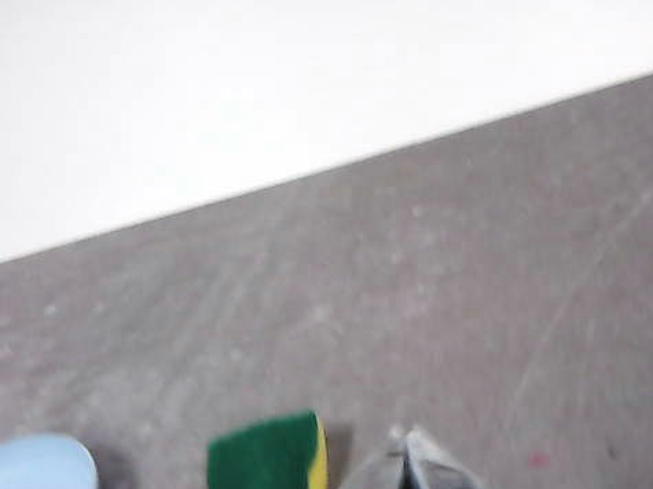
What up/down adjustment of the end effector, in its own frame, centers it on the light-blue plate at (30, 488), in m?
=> Down by 0.184m.
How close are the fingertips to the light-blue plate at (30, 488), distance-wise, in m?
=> 0.398m.
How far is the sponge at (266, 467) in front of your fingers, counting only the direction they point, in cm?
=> 17.0cm.
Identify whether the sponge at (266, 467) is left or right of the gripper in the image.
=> Left.
